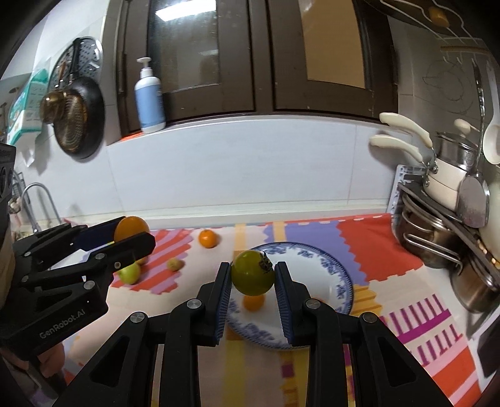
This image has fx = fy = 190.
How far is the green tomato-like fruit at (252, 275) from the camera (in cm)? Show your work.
True size ≈ 2.8 cm
Edge pixels: (252, 249), (252, 295)
Size in the image = 295 - 249 = 46 px
Distance = focal length * true size / size in the image = 190 * 2.8 / 46 = 11.6 cm
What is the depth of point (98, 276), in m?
0.07
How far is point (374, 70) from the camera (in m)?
0.31
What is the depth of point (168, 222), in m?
0.45
